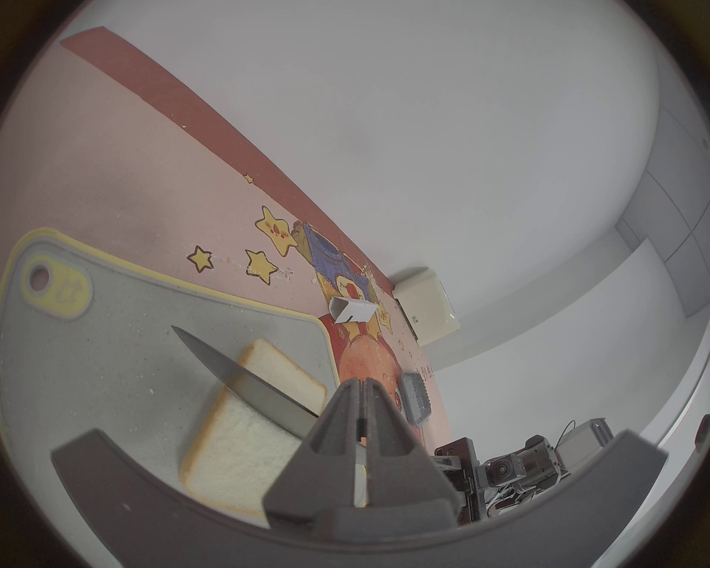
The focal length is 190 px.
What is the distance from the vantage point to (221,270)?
13.2 centimetres

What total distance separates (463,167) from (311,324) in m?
0.470

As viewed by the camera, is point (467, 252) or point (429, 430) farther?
point (467, 252)

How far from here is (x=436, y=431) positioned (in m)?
0.409

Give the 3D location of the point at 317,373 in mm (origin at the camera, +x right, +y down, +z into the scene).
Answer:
(-37, 84, 171)

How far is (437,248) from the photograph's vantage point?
618 millimetres

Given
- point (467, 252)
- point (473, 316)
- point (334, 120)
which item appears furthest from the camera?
point (473, 316)

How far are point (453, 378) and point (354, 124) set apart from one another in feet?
4.880

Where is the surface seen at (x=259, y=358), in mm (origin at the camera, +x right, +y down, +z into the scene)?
(-66, 50, 119)

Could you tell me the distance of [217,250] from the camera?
0.442ft

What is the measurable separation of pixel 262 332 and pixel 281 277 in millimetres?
71

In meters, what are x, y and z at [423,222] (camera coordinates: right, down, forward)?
(0.187, -0.174, 0.503)

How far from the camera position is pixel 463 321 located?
4.387ft

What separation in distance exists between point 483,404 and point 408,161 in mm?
1463

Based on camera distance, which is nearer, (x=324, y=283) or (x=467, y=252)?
(x=324, y=283)

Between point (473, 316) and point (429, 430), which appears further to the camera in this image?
point (473, 316)

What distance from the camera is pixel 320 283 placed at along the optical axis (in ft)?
0.861

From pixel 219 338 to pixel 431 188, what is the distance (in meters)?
0.487

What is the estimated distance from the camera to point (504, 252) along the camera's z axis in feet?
2.470

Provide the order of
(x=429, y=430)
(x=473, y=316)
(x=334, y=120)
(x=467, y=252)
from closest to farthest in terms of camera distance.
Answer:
(x=334, y=120) < (x=429, y=430) < (x=467, y=252) < (x=473, y=316)

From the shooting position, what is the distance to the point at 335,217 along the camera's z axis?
429 millimetres

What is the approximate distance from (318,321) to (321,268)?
9.8 cm

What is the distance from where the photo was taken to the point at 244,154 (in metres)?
0.221
